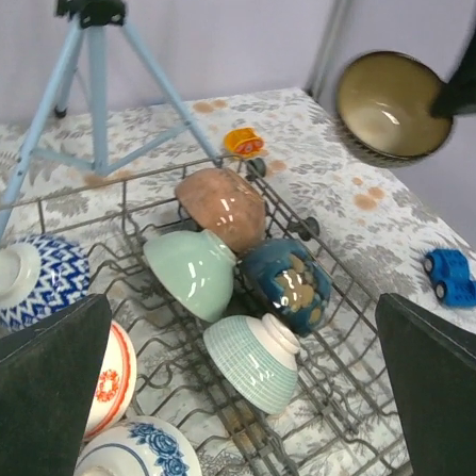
> Is the claim 'the blue-and-white bowl located at column 38, row 269 is not on the left side of the photo' correct? Format: JSON
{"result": "no"}
> Suppose the picture is shown in a mirror. Does the blue-and-white bowl located at column 38, row 269 then appear on the left? Format: JSON
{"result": "no"}
> With x increasing rightward, is the step dx from the blue toy car located at column 446, row 266 to the image centre positive? Format: JSON
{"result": "no"}
